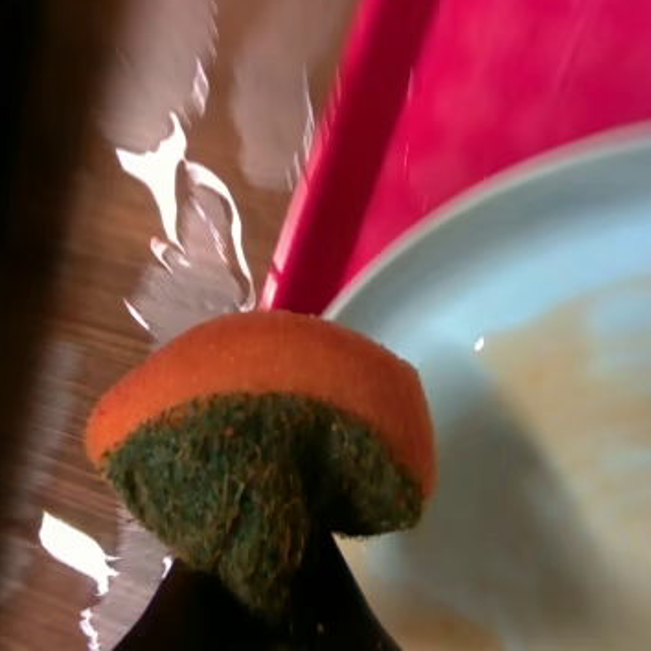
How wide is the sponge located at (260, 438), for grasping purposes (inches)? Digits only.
1.5
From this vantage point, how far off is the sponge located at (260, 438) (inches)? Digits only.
2.8
